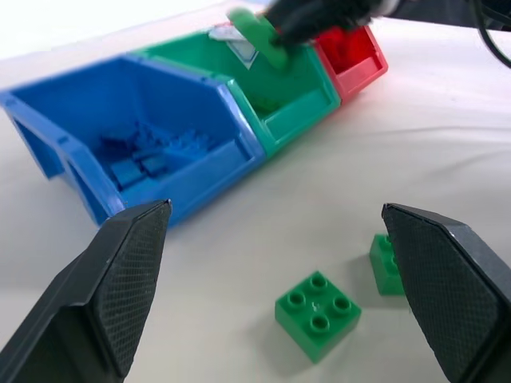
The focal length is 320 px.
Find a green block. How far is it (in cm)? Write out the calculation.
Location: (316, 314)
Endpoints: (292, 290), (341, 339)
Span in the image = √((341 - 292)² + (339 - 290)²) = 69 px
Real span ≈ 3.4 cm
Distance from the camera = focal length · real span / span in the image = 320 · 3.4 / 69 = 15.8 cm
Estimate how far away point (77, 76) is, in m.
0.264
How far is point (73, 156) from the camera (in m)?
0.179
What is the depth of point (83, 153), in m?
0.182
